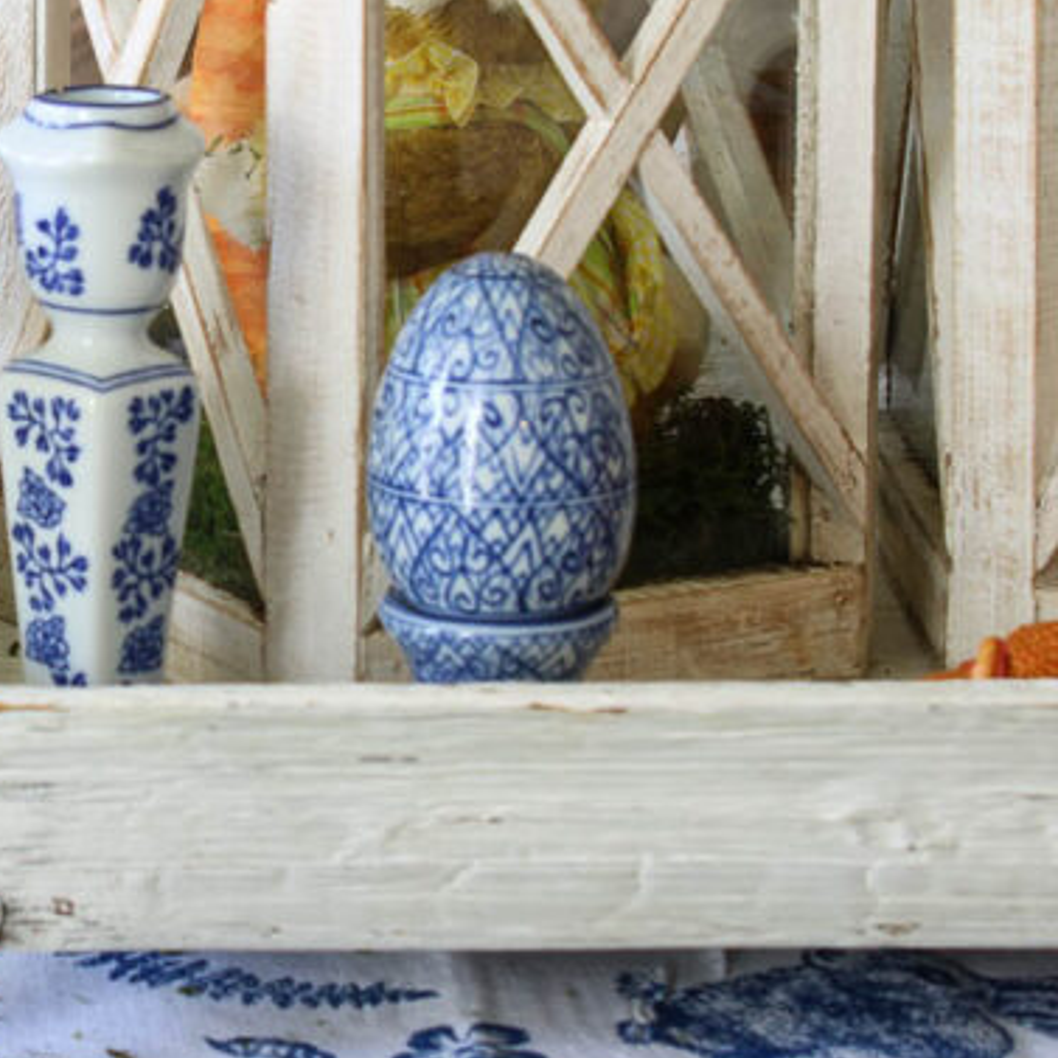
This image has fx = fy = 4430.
The overall length of the blue and white candlestick at pixel (96,383) works out to 0.137 metres.
From the lens, the blue and white ceramic egg at pixel (500,453) is about 0.954 metres away.
Side to side, the width of the blue and white candlestick at pixel (96,383) is about 0.044 metres.
The blue and white ceramic egg at pixel (500,453) is roughly 0.058 metres across.
Seen from the camera, the blue and white candlestick at pixel (96,383) lies at a depth of 1.015 metres.
